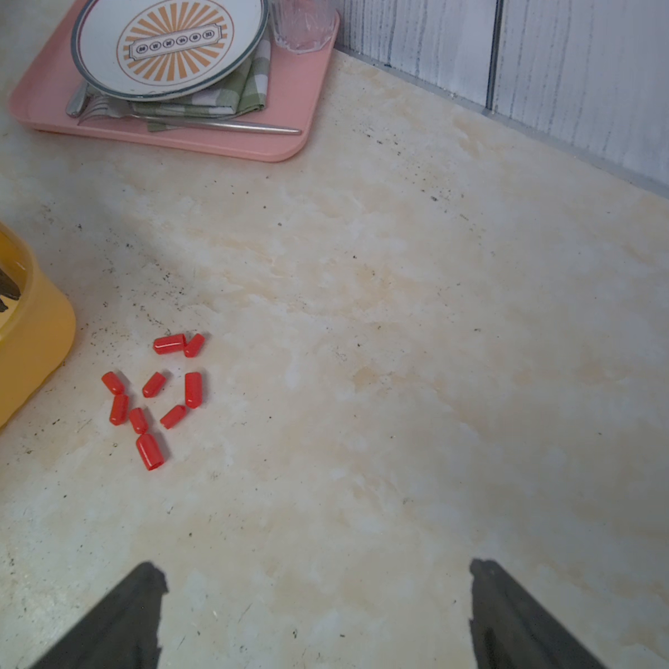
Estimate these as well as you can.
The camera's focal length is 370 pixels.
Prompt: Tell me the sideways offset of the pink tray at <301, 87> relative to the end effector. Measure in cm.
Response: left 2.2 centimeters

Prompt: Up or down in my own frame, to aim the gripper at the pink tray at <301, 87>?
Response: up

